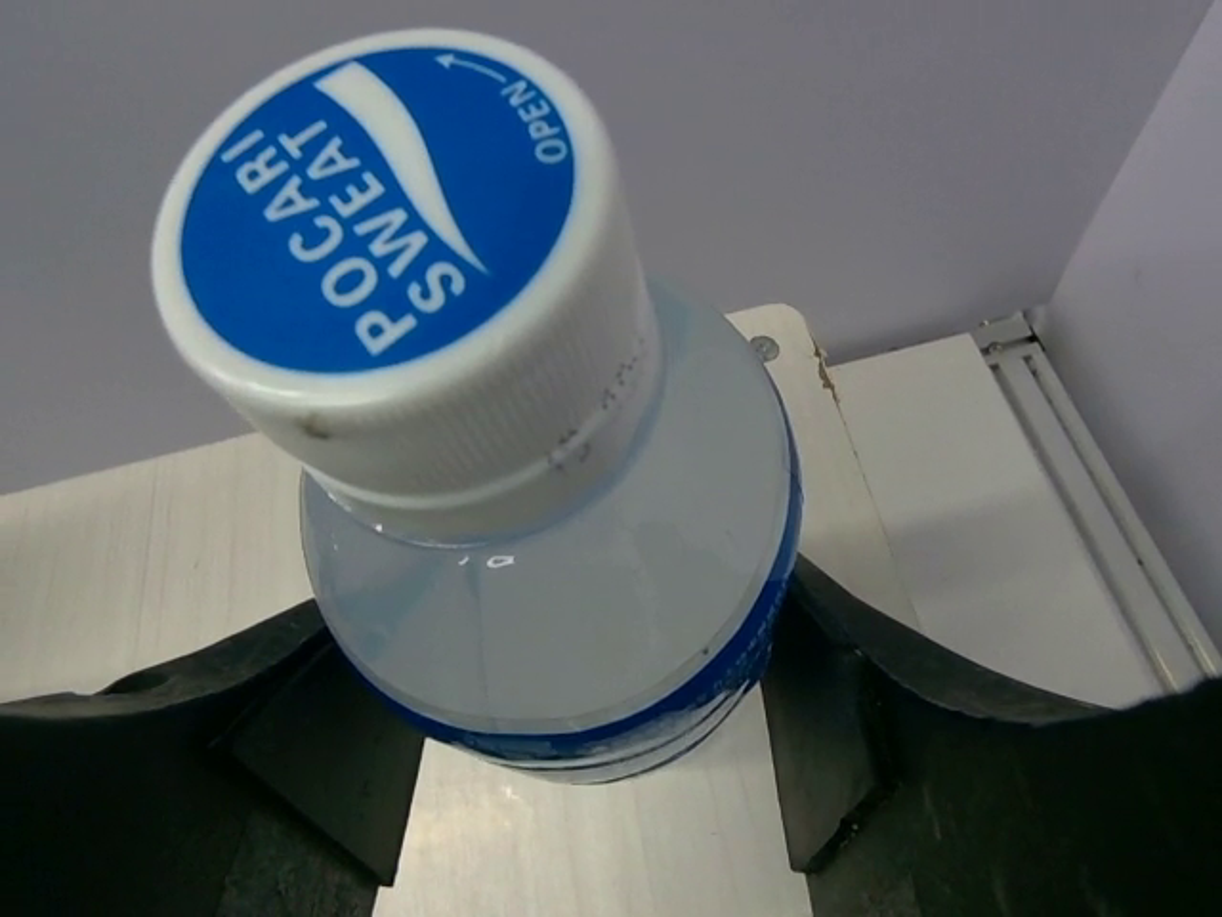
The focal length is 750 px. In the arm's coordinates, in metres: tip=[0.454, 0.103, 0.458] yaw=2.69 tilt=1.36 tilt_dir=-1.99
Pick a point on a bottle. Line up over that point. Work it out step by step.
Bottle: pixel (541, 444)
Going straight down, the gripper lands at: (600, 548)
Offset right in the picture ≈ 0.012 m (measured parallel to the ground, though from here the point appears left of the landing spot)
Offset up in the picture ≈ -0.022 m (measured parallel to the ground, though from here the point appears above the landing spot)
Picture right, in the arm's axes = (cos(yaw), sin(yaw)) = (cos(2.69), sin(2.69)) = (-0.900, 0.436)
Picture up, in the arm's axes = (-sin(yaw), cos(yaw)) = (-0.436, -0.900)
Move = offset right * picture right + offset up * picture up = 0.012 * (-0.900, 0.436) + (-0.022) * (-0.436, -0.900) = (-0.001, 0.025) m
New position = tip + move = (0.454, 0.103) + (-0.001, 0.025) = (0.453, 0.128) m
Length of the move = sqrt((-0.001)^2 + 0.025^2) = 0.025 m
Lined up before moving (within 0.02 m)? 0.025 >= 0.02, so no
